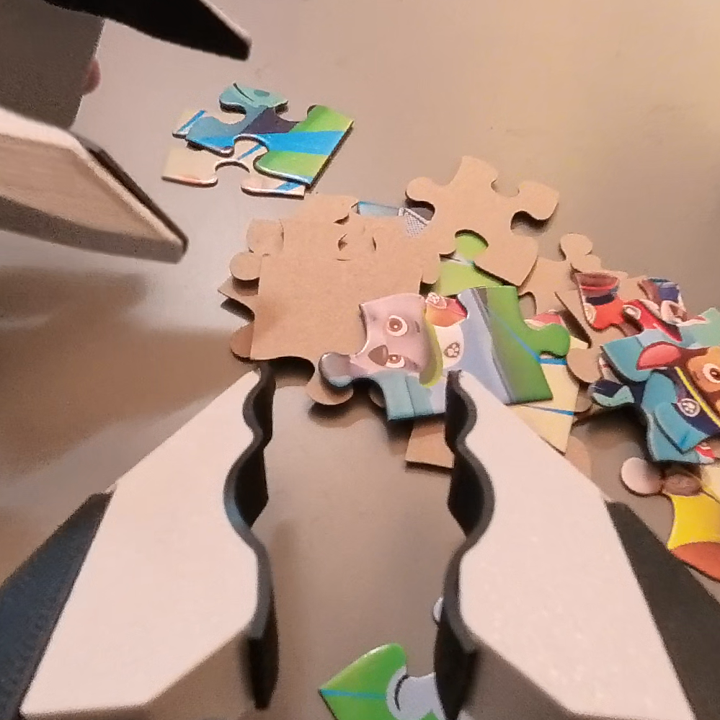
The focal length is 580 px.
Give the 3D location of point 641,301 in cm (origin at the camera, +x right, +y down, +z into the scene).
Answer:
(10.3, -1.9, 21.4)

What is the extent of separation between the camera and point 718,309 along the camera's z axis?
0.224m

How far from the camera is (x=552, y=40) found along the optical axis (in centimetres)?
32.2

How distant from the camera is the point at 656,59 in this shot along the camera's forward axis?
1.047ft

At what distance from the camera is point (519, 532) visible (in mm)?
83

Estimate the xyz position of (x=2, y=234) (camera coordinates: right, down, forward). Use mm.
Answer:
(-133, -44, 224)

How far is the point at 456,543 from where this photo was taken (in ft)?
0.547

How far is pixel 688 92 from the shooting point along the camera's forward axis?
0.996 feet

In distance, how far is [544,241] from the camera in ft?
0.790

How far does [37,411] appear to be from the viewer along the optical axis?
18.3cm

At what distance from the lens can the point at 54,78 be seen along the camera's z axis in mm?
179

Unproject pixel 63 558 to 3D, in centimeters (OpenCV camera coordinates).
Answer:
(-4.1, 2.8, 7.8)

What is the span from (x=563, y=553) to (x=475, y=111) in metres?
0.250
